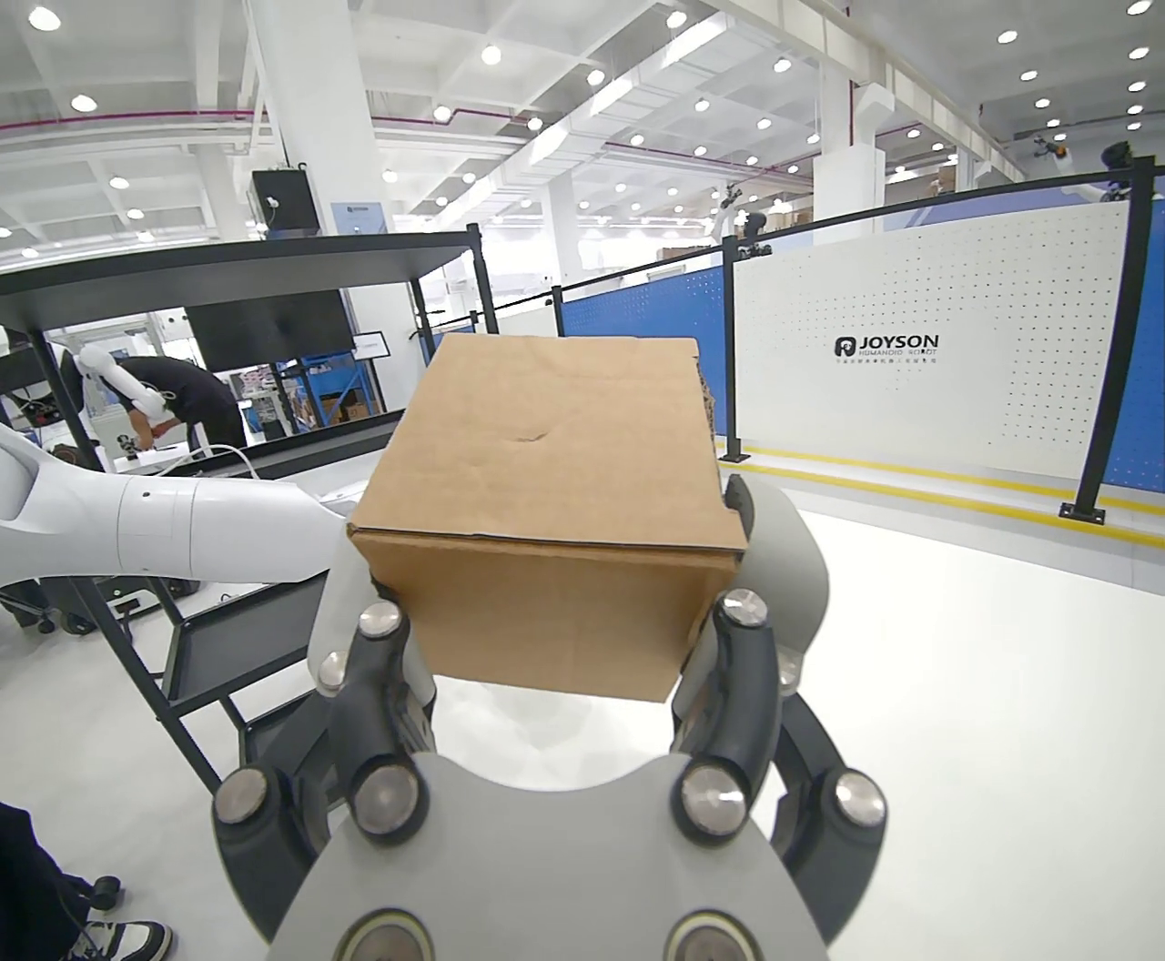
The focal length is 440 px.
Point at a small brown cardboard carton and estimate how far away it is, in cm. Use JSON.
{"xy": [552, 531], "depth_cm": 8.8}
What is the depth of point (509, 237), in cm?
540.2
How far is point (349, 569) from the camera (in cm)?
10.0
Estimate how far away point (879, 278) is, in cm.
152.2
